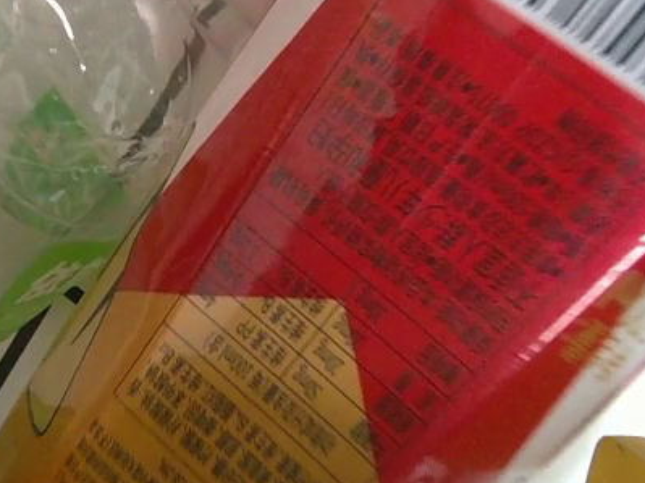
Of point <165, 386> and point <248, 26>, the more remote from the camera is point <248, 26>.
In the real scene, point <126, 424> and point <165, 386> are separated by 0.8 cm, point to point.
A string stretched from point <514, 424> to point <146, 291> would measure 4.5 cm.
In camera coordinates, point <146, 291> has a depth of 7.9 cm.
Between point <248, 26> and point <516, 369>, the distance is 9.4 cm.
